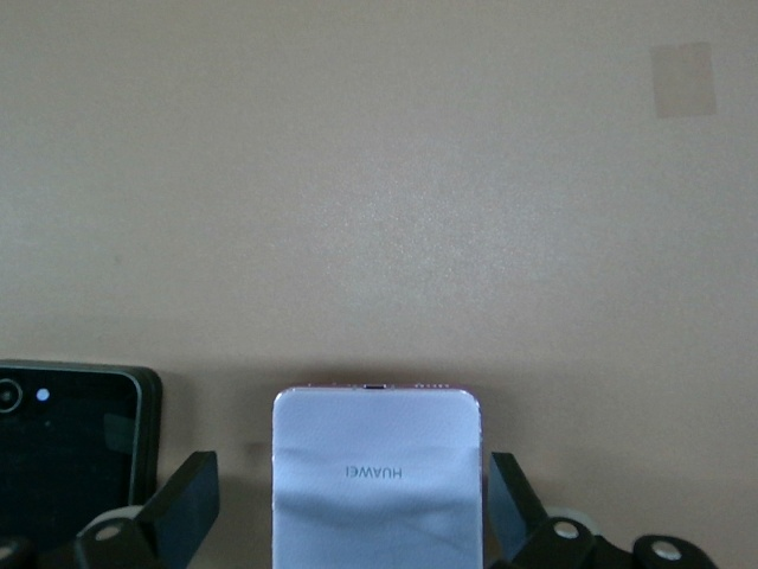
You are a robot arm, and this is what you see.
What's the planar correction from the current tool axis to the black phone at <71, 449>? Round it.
Approximately 10 centimetres left and 0 centimetres up.
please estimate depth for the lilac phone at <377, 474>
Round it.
Looks like 15 centimetres.
